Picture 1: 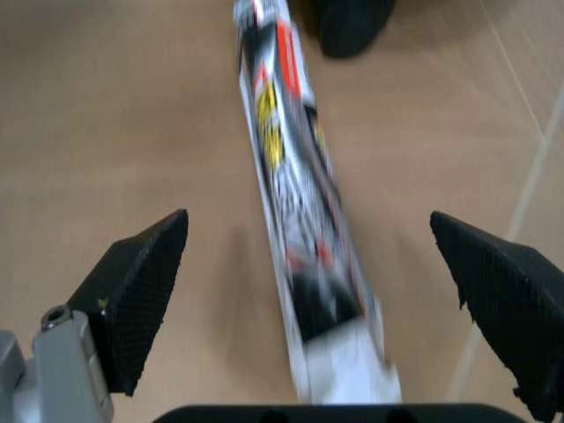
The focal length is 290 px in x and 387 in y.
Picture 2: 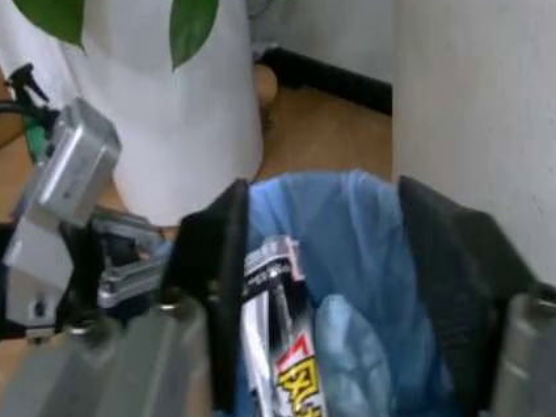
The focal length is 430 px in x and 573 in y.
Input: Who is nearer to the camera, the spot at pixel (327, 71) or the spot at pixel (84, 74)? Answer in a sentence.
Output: It's the spot at pixel (84, 74).
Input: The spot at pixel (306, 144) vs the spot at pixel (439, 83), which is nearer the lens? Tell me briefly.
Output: Going with the spot at pixel (439, 83).
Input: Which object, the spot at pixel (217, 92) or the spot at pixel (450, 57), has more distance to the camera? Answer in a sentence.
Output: The spot at pixel (217, 92), it's more distant.
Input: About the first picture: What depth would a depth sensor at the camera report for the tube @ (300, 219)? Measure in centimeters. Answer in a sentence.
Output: I'd say 16.1 cm.
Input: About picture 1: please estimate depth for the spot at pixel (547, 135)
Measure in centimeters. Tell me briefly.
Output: Close to 23.9 cm.
